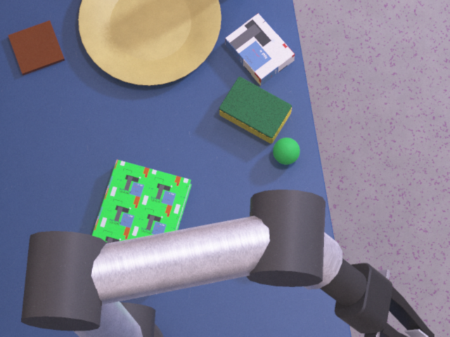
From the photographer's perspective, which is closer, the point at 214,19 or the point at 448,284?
the point at 214,19

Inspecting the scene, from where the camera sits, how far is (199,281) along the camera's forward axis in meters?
1.532

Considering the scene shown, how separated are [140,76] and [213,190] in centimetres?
22.4

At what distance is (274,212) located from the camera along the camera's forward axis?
1.547 metres

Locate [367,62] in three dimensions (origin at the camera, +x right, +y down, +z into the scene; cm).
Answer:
(34.2, -25.6, 316.3)

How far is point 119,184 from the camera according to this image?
6.783ft

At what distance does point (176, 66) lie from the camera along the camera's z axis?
2139 millimetres

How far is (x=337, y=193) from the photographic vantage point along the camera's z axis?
10.066 feet

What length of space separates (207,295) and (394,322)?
3.391 feet

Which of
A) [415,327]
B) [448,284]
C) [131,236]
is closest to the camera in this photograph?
[415,327]

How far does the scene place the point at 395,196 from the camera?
3064 mm

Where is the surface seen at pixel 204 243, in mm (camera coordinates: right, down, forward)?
(-23, 88, 1525)

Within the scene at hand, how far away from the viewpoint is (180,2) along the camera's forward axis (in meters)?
2.182

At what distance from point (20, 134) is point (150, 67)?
0.236 metres

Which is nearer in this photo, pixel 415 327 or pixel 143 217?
pixel 415 327

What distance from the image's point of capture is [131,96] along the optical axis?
2138 millimetres

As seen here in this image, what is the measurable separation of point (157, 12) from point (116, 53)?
10.0 cm

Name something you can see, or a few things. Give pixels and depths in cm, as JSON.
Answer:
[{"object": "box", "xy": [259, 49], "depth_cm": 212.8}, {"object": "sponge", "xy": [255, 109], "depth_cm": 209.3}]
